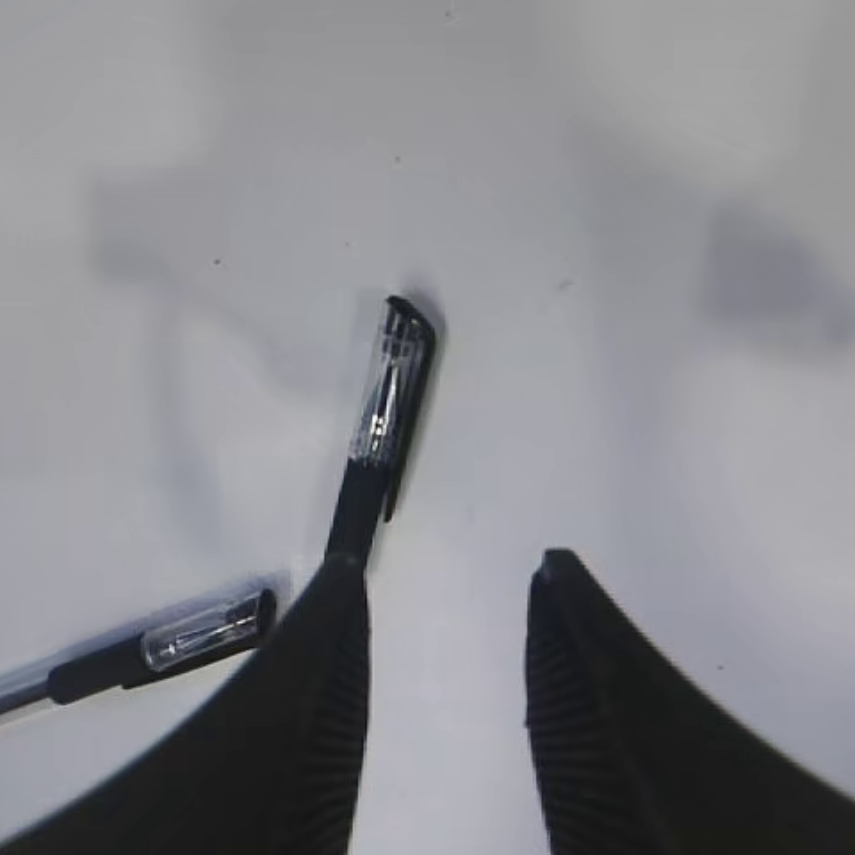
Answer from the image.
**Question:** How far forward until the jaws are level with the pen located at (403,346)?
Options: 1.5 inches | 0.7 inches | 3.1 inches
**Answer:** 3.1 inches

**Question:** What's the left-right and up-down distance between where the gripper is pointing and the pen located at (403,346)?
**Answer:** Left: 0.3 inches and up: 0.2 inches

